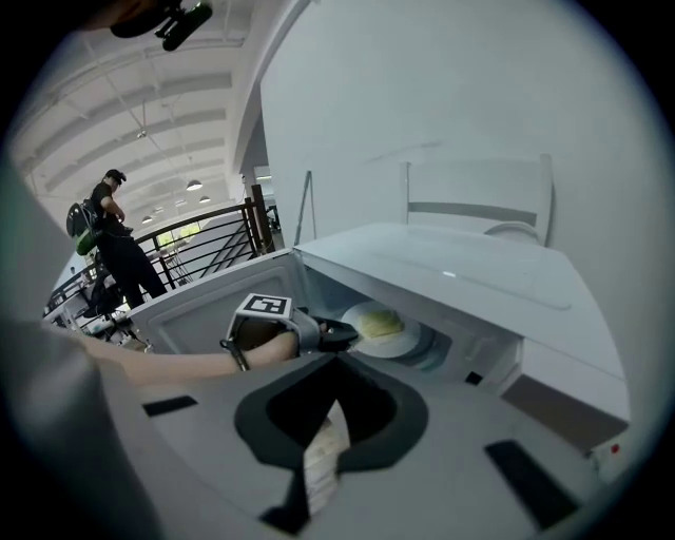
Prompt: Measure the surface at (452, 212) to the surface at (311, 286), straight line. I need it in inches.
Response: It comes to 14.1 in.

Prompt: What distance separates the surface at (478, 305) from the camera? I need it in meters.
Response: Roughly 0.091 m from the viewpoint.

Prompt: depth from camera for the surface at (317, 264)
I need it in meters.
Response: Its depth is about 0.251 m.

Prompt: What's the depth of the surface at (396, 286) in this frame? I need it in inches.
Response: I'd estimate 5.3 in.

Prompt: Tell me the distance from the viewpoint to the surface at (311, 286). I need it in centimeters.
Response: The surface at (311, 286) sits about 32.1 cm away.

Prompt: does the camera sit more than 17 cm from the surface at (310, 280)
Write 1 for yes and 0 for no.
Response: 1

